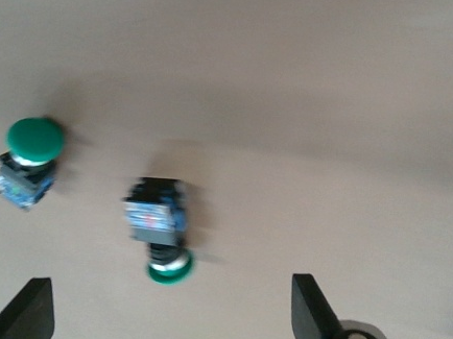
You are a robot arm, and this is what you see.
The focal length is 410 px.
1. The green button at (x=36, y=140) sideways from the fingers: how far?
10.6 centimetres left
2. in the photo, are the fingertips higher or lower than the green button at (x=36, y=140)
lower
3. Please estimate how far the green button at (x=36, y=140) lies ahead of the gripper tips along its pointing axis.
12.6 centimetres
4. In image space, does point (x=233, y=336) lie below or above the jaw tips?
below
